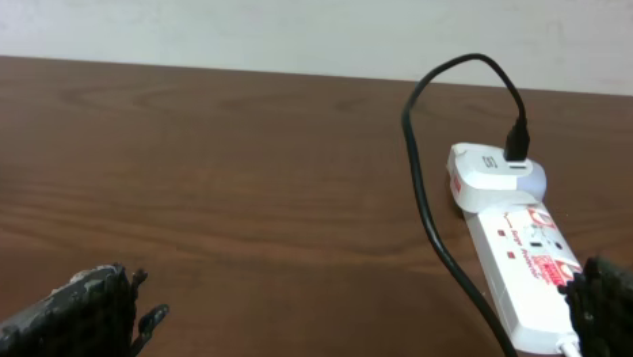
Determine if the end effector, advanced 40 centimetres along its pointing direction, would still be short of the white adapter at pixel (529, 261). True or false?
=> False.
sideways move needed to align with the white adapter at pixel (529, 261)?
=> 12.8 centimetres to the right.
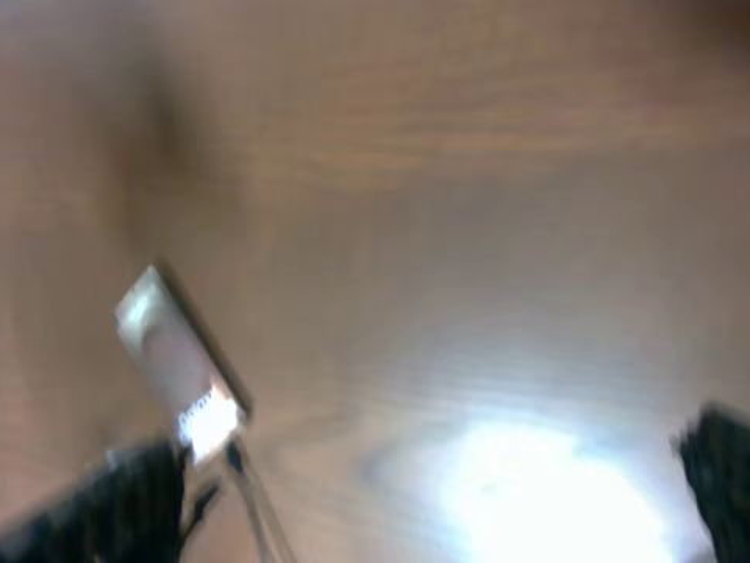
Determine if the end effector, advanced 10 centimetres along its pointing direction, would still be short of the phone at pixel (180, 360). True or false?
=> True.
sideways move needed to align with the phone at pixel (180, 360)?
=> 21.4 centimetres to the left.
